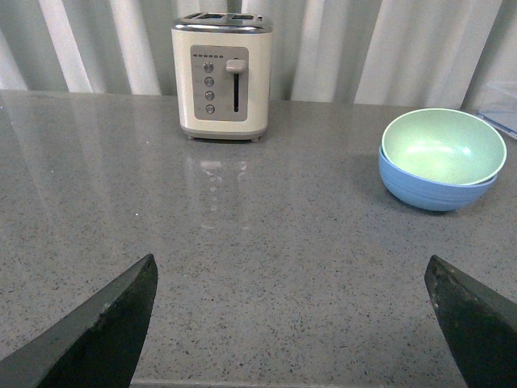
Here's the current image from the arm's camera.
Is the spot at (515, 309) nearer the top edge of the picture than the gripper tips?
No
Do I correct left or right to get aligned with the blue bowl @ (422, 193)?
Right
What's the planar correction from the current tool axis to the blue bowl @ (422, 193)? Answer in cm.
Right by 17.5 centimetres, then down by 10.5 centimetres
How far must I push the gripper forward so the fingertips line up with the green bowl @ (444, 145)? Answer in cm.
33.3 centimetres
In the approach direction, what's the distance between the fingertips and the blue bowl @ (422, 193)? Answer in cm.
23.5 centimetres
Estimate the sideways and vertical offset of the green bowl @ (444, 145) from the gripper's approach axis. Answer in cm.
Right by 24.4 centimetres, then down by 8.5 centimetres
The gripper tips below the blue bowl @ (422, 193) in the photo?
Yes
